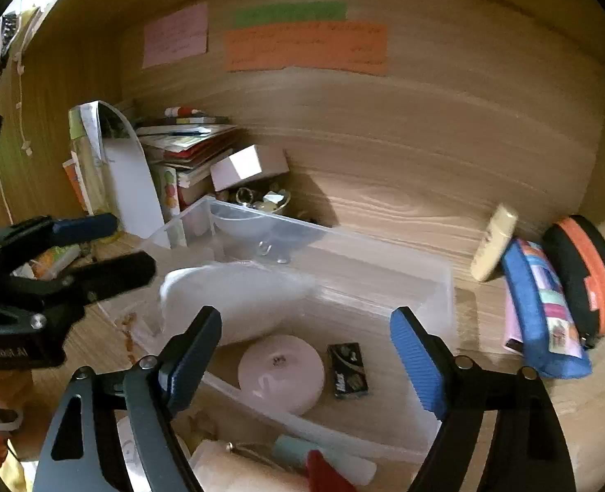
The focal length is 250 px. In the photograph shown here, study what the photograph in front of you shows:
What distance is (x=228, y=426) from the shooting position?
0.152 metres

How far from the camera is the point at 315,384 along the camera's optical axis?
0.494 ft

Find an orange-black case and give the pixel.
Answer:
(587, 276)

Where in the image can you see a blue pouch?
(540, 304)

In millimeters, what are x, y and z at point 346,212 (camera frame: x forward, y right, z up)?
(343, 59, 46)

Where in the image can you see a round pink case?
(281, 373)

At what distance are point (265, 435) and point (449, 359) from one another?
14.9 cm

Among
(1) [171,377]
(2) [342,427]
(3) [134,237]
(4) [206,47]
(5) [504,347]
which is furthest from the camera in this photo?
(3) [134,237]

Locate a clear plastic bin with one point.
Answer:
(390, 259)

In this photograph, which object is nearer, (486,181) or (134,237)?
(486,181)

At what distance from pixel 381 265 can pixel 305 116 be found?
7.91 inches

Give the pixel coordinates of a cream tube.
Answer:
[493, 242]

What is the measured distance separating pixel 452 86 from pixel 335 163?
177mm

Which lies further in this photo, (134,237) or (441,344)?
(134,237)

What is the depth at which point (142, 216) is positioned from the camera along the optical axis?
30.2 centimetres

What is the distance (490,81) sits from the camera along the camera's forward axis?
0.580 ft

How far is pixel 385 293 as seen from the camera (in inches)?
9.60

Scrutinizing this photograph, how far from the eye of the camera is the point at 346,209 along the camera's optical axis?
0.340 meters

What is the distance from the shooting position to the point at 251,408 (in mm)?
105

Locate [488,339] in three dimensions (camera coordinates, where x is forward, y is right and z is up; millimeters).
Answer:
(204, 199, -100)

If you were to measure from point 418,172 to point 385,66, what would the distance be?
13.3cm

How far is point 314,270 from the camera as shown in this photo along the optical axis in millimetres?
266

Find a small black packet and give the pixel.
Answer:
(349,368)
